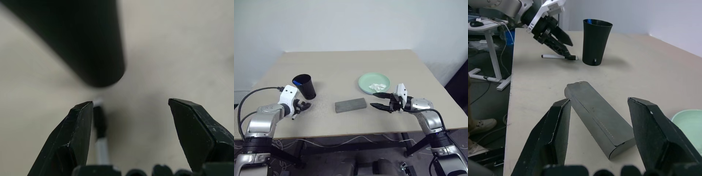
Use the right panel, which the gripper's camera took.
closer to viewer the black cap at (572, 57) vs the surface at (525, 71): The surface at (525, 71)
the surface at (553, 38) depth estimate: 37 cm
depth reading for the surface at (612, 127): 20 cm
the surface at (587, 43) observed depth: 40 cm
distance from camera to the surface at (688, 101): 33 cm
